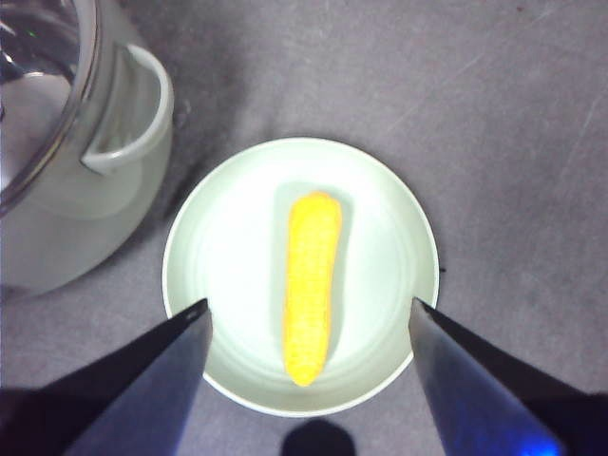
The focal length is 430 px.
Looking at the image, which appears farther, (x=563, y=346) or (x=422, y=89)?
(x=422, y=89)

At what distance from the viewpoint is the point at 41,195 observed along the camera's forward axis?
21.9 cm

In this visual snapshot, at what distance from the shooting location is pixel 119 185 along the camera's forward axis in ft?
0.883

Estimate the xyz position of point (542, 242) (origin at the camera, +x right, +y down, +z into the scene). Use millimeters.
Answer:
(183, 13, 340)

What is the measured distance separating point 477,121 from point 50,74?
35.9 centimetres

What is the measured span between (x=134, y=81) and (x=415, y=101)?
22.7 cm

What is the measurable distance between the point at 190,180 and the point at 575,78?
34.1 centimetres

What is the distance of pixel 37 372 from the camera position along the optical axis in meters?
0.324

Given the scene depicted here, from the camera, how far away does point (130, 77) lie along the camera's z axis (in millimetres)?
247

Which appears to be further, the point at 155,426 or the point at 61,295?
the point at 61,295

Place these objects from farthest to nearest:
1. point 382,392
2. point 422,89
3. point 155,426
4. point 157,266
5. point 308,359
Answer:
point 422,89 → point 157,266 → point 382,392 → point 308,359 → point 155,426

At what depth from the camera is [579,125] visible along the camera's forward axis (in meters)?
0.361

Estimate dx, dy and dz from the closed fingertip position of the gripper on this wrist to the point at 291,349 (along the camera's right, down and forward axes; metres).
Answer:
(-0.014, 0.058, 0.158)

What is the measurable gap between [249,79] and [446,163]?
18.4cm

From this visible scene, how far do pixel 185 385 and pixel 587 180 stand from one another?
37.1cm

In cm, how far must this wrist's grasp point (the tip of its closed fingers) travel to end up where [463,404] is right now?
6.0

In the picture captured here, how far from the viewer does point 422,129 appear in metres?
0.363

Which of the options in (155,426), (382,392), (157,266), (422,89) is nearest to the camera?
(155,426)

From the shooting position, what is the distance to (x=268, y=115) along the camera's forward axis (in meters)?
0.367

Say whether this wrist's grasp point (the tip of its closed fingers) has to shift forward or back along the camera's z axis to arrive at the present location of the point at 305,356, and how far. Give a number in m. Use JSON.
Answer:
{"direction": "forward", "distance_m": 0.157}

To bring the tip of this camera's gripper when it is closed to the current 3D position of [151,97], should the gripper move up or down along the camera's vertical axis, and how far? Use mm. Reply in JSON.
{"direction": "up", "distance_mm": 102}

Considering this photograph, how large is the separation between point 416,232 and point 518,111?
0.145 meters

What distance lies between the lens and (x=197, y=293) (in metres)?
0.327

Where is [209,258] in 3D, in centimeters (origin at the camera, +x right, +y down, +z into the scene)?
(-8.0, 2.5, 33.5)

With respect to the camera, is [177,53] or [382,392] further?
[177,53]

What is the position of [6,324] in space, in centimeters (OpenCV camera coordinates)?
(-23.6, 7.6, 33.2)

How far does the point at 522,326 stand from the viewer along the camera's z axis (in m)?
0.327
